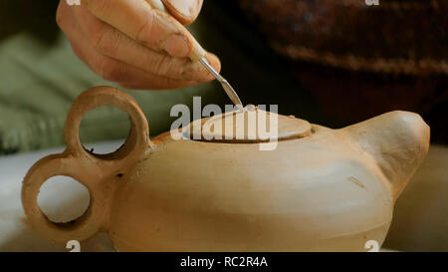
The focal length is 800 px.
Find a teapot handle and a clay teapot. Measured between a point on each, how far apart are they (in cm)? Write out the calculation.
Teapot handle: at (88, 166), depth ≈ 45.9 cm
Clay teapot: at (234, 182), depth ≈ 42.9 cm
Gap across the image ≈ 8.4 cm
Depth gap = 45.9 - 42.9 = 3.0 cm
Total distance = √(gap across the image² + depth gap²) = √(8.4² + 3.0²) = 8.9 cm
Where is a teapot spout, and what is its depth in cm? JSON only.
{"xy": [394, 144], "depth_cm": 47.5}
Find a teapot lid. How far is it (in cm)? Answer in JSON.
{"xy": [247, 127], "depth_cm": 46.4}
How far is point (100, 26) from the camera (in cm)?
49.6
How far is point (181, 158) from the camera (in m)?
0.45
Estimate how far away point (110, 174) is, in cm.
46.2
